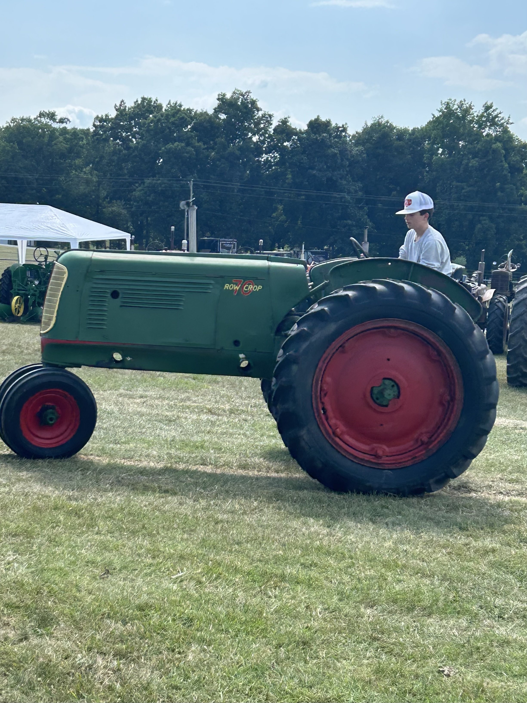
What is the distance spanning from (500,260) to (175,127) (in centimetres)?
2927

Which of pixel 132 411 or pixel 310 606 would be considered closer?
pixel 310 606

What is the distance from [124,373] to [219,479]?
5027 mm

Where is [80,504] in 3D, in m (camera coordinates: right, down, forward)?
(-1.07, 0.89, 4.29)

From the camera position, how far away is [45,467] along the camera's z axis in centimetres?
514

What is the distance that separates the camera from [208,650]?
8.98 feet

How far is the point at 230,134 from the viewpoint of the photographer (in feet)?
206

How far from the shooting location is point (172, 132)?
62906mm

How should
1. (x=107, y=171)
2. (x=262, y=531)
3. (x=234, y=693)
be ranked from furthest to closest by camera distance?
(x=107, y=171), (x=262, y=531), (x=234, y=693)

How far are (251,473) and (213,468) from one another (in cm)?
29

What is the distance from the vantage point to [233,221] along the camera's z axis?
58.9 metres

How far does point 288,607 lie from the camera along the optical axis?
3.06m

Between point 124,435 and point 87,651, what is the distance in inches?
150

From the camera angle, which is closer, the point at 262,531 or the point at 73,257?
the point at 262,531

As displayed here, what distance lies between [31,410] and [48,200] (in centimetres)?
6122

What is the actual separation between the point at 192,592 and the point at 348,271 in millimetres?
2783

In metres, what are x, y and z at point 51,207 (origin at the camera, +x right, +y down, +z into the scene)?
(-7.28, -4.95, 25.23)

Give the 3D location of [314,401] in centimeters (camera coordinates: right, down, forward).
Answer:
(34, 33, 480)

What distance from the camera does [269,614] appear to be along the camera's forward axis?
300cm

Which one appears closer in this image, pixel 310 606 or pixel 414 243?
pixel 310 606

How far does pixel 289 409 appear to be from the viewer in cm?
472

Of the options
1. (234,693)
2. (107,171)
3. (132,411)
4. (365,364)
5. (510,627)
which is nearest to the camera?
(234,693)

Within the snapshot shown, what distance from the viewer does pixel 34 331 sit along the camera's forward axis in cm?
1548
